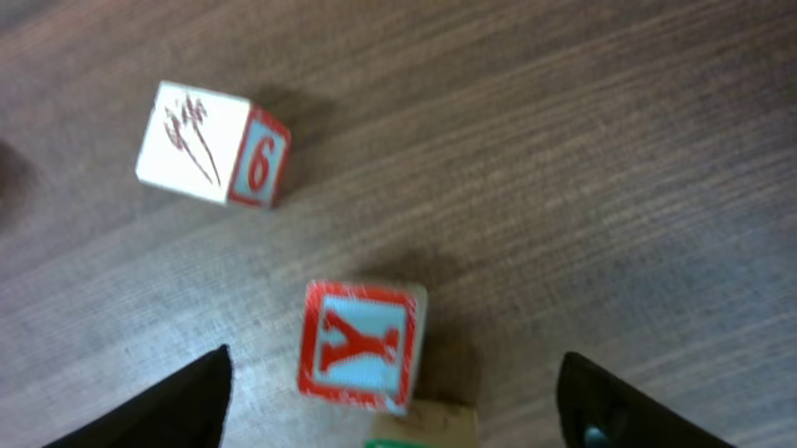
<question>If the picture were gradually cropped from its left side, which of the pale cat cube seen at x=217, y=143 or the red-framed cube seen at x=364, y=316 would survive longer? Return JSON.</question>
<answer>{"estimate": "the red-framed cube"}</answer>
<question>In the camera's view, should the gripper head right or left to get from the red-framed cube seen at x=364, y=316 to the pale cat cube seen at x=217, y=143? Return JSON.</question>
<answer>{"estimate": "left"}</answer>
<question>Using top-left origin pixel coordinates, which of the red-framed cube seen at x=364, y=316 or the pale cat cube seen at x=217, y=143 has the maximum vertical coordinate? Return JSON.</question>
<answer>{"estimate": "the red-framed cube"}</answer>
